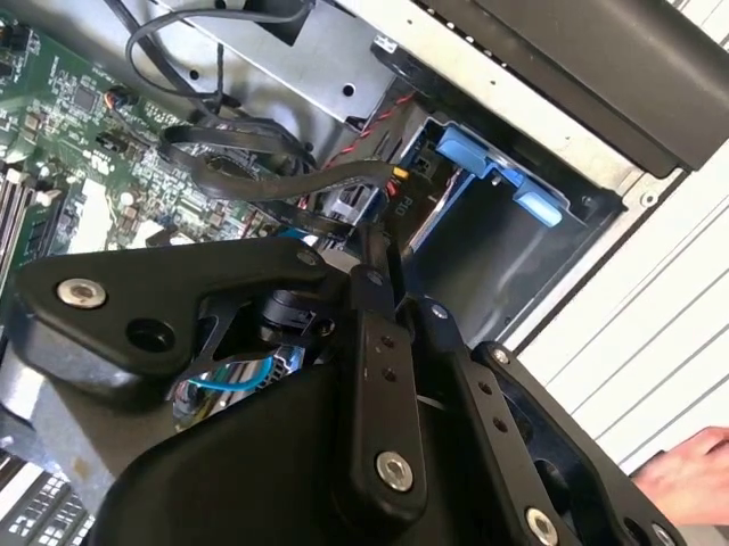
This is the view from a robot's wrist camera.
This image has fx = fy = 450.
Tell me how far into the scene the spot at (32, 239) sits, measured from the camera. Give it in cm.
29.9 cm
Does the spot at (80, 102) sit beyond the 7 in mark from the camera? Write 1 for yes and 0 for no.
1
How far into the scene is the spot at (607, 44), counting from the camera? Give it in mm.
121 mm
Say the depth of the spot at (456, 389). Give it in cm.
9.7 cm
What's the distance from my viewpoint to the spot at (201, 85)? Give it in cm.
28.1 cm
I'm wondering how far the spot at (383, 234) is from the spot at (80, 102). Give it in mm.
236 mm
